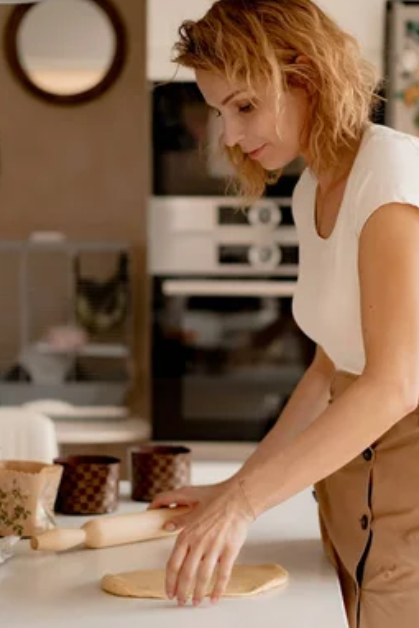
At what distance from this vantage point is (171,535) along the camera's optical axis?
1757 mm

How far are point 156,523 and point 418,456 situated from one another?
1.16 ft

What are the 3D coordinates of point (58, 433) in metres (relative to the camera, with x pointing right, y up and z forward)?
(-0.44, -0.35, 3.75)

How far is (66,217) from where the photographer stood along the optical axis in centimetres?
470

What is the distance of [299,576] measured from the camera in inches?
61.6

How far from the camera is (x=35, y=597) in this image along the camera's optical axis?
1.45 m

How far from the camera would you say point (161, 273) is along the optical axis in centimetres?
349

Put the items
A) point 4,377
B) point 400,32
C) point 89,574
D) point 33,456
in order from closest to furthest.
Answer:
1. point 89,574
2. point 33,456
3. point 400,32
4. point 4,377

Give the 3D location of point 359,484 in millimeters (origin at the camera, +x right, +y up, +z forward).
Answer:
(193, -219, 1652)

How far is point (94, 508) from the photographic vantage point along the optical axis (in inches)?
75.6

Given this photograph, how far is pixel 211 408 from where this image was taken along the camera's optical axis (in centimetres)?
351

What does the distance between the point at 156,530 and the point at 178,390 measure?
1825mm

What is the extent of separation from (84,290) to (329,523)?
9.23 ft

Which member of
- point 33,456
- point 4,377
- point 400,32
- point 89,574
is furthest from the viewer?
point 4,377

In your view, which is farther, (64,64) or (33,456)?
(64,64)

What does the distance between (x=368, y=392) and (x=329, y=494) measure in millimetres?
297

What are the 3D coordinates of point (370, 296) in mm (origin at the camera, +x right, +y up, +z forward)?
(185, 20, 1477)

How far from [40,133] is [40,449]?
7.60 ft

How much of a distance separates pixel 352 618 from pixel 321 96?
66 cm

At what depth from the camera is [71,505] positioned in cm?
192

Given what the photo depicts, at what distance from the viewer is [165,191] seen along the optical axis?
3.48 metres

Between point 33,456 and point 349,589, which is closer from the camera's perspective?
point 349,589

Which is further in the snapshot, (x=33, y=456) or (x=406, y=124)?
(x=406, y=124)
